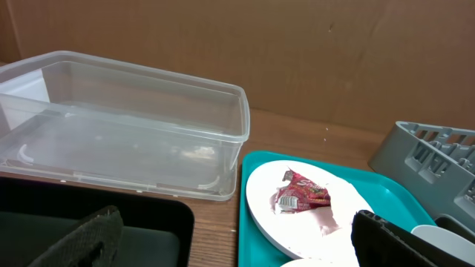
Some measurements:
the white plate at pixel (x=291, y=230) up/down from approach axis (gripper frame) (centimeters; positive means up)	-17
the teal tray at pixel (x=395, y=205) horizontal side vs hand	right
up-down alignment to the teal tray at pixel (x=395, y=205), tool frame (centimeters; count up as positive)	-21
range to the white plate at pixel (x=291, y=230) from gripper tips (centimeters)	23
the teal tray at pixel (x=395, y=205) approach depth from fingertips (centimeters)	24
